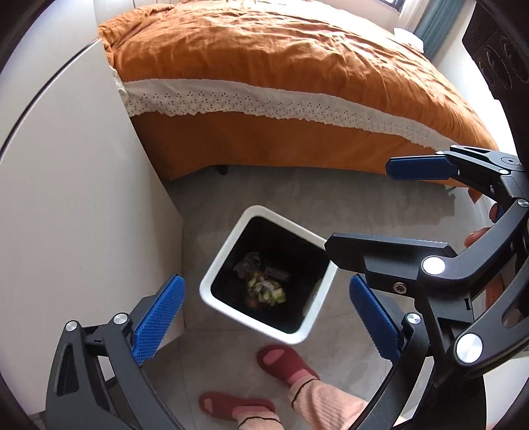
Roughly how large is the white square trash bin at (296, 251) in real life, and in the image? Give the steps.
Actual size ≈ 20.9 cm
Edges: (220, 248), (323, 302)
Size in pixels = √((323 − 220)² + (302 − 248)²) = 116 px
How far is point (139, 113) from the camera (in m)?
0.313
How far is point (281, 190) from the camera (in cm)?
75.9
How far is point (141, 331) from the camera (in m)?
0.061
